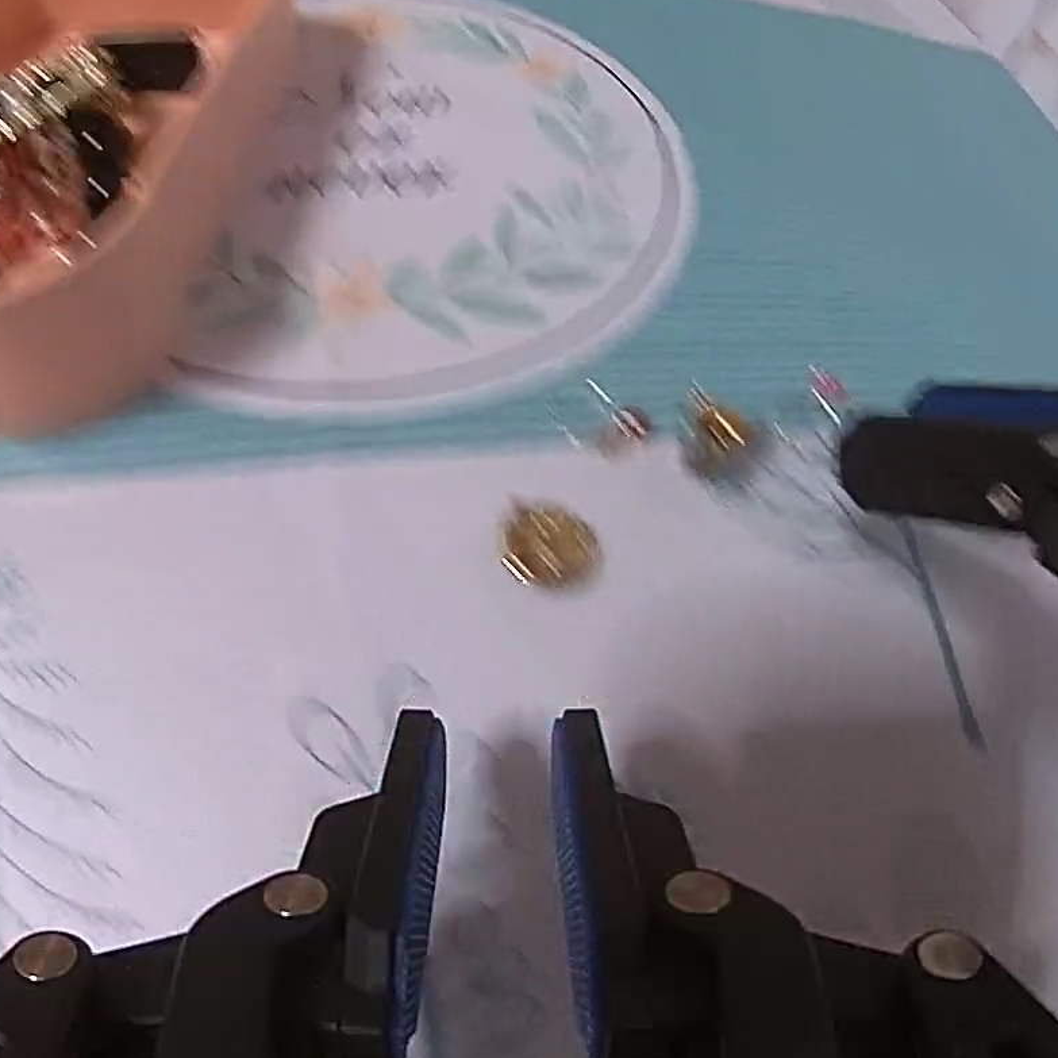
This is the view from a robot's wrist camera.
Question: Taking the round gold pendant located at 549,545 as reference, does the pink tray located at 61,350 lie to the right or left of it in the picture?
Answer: left

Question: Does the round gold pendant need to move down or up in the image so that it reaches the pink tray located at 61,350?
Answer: up

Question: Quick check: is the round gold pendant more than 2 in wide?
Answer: no

